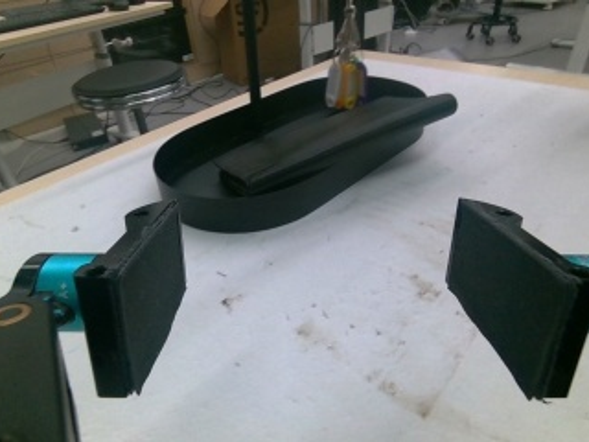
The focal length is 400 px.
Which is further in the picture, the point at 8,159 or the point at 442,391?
the point at 8,159

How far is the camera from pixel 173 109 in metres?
2.338

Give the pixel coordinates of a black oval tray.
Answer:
[196, 196]

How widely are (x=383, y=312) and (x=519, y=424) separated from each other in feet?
0.257

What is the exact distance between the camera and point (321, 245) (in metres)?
0.274

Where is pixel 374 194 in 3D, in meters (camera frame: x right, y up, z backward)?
(0.064, 0.021, -0.322)

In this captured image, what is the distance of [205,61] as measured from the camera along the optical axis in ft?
8.713

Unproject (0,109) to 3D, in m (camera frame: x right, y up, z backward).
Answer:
(-1.199, 0.455, -1.580)

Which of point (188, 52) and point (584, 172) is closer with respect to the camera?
point (584, 172)

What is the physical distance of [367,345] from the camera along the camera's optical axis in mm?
207

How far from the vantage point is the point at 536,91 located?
1.576 feet

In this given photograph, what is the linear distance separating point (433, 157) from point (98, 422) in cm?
32.1

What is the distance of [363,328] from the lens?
0.215 meters

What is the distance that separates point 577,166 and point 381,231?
18.9cm

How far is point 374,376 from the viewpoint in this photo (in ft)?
0.629

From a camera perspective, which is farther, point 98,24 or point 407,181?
point 98,24

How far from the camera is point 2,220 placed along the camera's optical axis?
327 mm

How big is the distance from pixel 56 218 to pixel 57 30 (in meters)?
1.204
